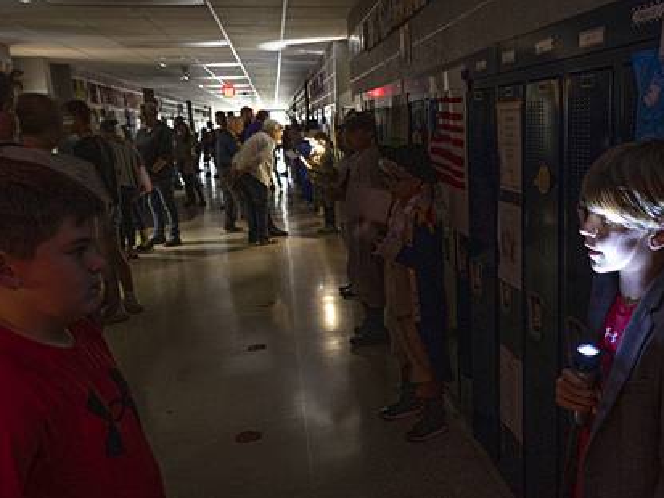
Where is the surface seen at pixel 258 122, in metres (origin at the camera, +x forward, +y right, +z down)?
(9.40, -0.96, -1.69)

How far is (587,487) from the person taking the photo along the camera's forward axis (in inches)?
49.1

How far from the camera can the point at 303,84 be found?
875 inches

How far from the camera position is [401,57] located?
5.27 metres

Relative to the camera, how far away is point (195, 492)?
305cm

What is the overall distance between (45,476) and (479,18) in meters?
2.68

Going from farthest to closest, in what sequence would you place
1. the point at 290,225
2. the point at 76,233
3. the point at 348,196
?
the point at 290,225 > the point at 348,196 > the point at 76,233

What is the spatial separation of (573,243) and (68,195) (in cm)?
142

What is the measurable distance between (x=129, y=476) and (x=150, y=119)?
8597 millimetres

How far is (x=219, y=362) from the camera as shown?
4697 millimetres

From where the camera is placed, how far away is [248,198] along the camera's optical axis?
8868 millimetres

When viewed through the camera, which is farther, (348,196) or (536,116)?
(348,196)

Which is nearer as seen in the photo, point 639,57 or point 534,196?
point 639,57

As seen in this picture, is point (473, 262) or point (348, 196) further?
point (348, 196)

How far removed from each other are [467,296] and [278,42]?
9588 millimetres

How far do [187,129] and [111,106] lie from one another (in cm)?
939

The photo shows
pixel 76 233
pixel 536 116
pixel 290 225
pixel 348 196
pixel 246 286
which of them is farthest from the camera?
pixel 290 225

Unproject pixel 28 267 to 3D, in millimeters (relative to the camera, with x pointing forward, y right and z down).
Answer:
(1070, -451, 31)

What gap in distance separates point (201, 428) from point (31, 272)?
2.80m

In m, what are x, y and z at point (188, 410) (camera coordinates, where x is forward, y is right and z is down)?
(3.94, -0.81, 0.94)

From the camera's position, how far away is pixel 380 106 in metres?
5.84

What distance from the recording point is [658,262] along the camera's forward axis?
1.22 metres
